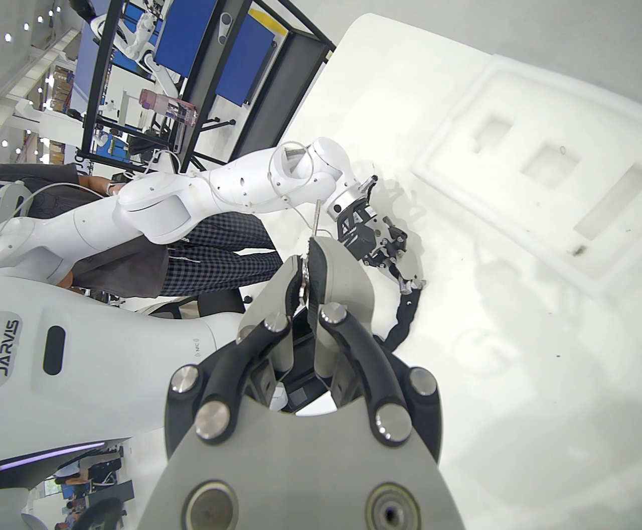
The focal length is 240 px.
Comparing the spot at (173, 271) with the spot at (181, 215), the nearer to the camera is the spot at (181, 215).
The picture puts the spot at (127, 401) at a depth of 374 mm.
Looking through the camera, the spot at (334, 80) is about 611 mm away.
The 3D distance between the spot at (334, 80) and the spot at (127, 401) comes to 819 mm.
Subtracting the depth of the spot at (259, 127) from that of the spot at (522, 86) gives -995 mm.
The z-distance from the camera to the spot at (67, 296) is 376 mm.
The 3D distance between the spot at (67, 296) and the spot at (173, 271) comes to 477 mm.
